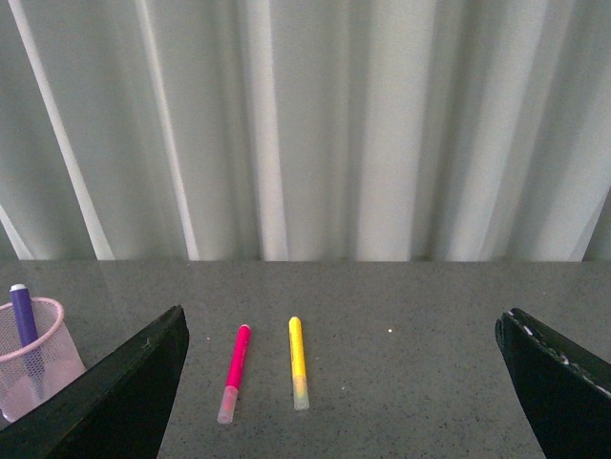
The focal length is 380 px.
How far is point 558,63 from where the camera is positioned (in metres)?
0.518

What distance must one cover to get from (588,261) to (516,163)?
0.755 ft

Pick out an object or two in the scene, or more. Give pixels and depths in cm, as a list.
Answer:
- pink pen (234, 365): 44.3 cm

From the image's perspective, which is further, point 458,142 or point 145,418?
point 458,142

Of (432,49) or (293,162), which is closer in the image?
(432,49)

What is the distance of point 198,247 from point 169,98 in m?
0.246

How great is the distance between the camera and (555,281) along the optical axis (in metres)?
0.593

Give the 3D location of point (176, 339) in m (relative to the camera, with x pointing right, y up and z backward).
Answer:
(-0.032, -0.026, -0.092)

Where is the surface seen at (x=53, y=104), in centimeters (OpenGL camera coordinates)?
(-34.4, 17.7, -51.4)

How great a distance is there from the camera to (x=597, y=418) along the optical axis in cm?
6.9

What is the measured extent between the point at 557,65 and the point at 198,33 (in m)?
0.491

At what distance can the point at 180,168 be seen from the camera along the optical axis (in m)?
0.567

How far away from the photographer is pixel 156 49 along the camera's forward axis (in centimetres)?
48.1

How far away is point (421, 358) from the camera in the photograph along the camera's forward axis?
1.509ft

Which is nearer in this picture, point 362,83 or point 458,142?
point 362,83

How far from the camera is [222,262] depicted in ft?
2.158

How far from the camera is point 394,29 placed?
0.480 meters

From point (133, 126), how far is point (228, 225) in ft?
0.705
